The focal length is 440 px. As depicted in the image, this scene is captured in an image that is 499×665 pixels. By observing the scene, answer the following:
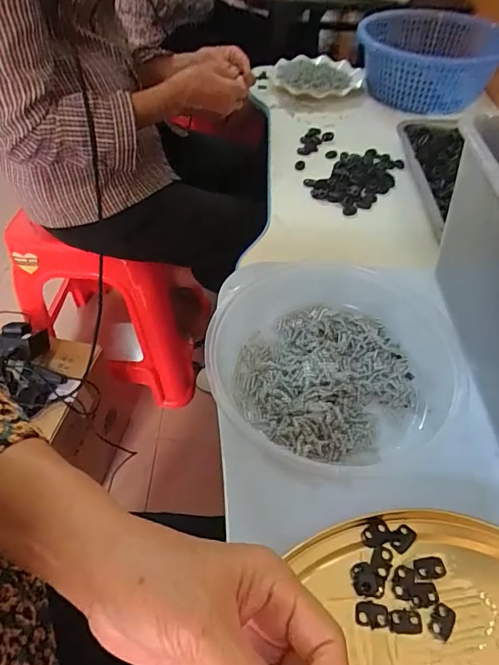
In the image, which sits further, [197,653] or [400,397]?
[400,397]

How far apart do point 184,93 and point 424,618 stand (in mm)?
666

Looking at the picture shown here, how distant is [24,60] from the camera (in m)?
0.557

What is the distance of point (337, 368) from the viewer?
339 mm

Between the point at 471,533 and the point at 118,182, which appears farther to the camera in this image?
the point at 118,182

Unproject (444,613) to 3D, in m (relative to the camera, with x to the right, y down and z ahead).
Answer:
(0.117, 0.168, 0.266)

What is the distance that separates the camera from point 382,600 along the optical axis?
0.884 feet

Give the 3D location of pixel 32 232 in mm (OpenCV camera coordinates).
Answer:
(-422, -195, 865)

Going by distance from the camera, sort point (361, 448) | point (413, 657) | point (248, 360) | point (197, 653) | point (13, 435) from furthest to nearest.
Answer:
point (248, 360) → point (361, 448) → point (13, 435) → point (413, 657) → point (197, 653)

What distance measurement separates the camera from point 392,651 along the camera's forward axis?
0.254m

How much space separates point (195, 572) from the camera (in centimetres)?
20.2

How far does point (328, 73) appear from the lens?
843mm

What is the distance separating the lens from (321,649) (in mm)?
196

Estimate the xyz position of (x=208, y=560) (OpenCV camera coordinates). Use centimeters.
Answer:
(-1.9, 10.7, 20.9)

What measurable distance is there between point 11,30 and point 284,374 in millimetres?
538

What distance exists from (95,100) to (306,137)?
0.336 metres

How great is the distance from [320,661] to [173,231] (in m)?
0.685

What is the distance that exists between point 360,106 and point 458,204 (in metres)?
0.549

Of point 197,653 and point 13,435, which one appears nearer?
point 197,653

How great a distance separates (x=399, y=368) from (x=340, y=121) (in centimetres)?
59.6

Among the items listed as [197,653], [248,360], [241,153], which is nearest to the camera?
[197,653]

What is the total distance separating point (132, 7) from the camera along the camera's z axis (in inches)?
48.71

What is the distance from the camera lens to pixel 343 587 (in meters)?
0.276
